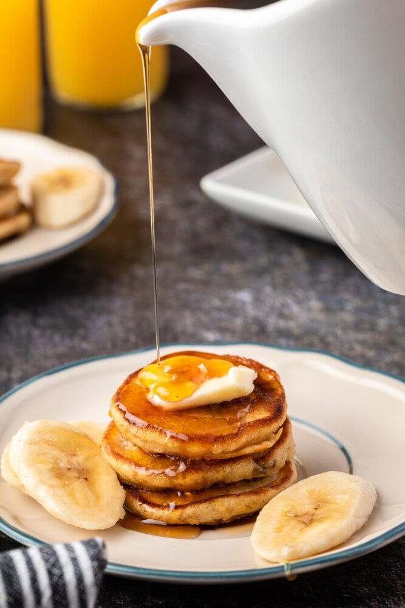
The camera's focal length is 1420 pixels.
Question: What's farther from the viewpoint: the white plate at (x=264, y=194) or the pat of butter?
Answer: the white plate

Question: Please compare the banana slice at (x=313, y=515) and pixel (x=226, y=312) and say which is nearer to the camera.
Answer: the banana slice at (x=313, y=515)

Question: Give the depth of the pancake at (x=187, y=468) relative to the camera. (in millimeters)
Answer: about 541 millimetres

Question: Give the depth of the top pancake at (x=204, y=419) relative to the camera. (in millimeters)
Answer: about 543 millimetres

